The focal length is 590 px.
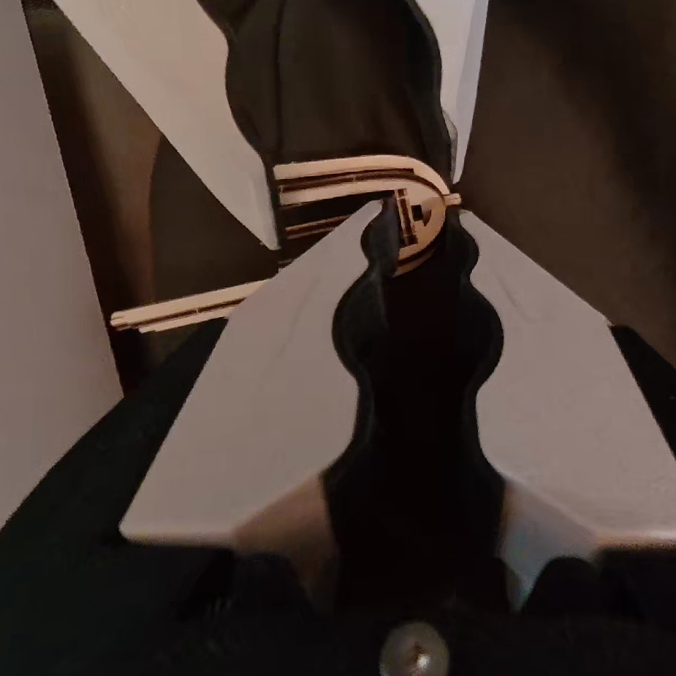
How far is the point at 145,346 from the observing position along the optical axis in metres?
0.175

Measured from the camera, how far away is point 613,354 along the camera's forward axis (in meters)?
0.084

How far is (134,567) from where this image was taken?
6.9 centimetres

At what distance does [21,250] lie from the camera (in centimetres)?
16.8

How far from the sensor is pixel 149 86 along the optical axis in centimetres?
10.5

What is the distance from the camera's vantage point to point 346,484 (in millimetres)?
74

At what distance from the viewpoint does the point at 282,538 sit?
7.1cm
